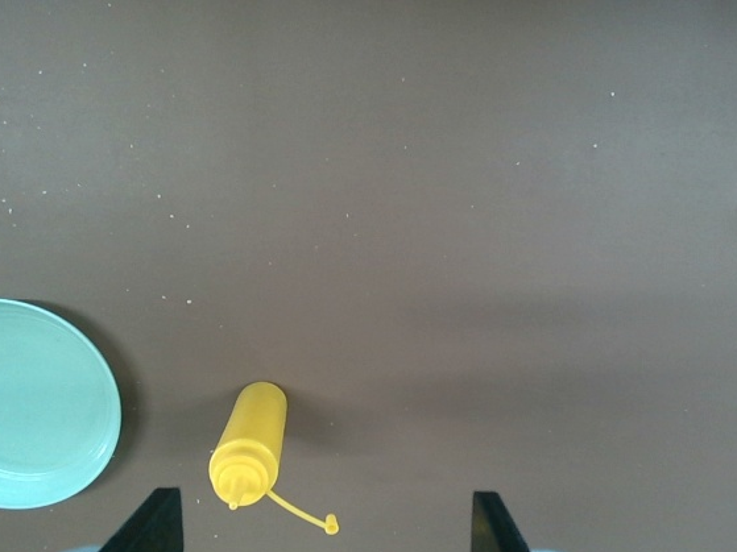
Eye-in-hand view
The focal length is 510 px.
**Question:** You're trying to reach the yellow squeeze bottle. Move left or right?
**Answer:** Left.

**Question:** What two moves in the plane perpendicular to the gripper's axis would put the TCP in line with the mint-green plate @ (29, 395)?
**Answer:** Left 298 mm, down 47 mm.

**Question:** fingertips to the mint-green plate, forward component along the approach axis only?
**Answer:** 304 mm.

